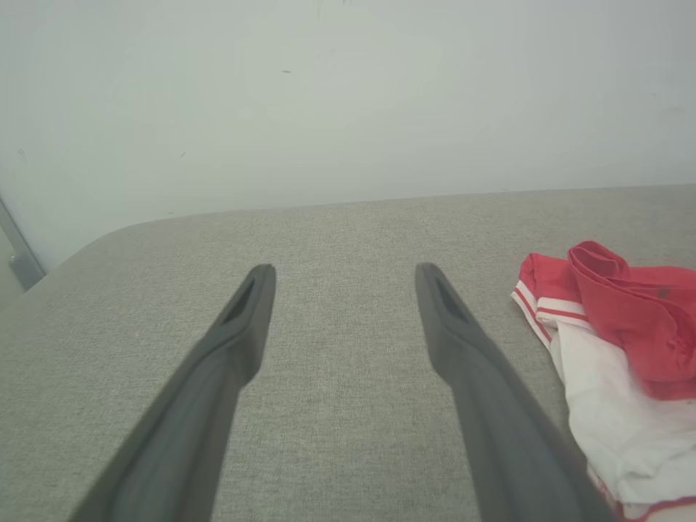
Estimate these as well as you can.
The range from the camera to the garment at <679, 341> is 17.7 centimeters.
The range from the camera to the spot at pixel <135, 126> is 61.3 centimeters.
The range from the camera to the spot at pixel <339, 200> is 66.4 centimeters.
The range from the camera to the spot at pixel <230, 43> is 53.7 centimeters.
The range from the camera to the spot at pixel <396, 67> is 54.2 centimeters.
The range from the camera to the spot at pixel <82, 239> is 75.0 centimeters.
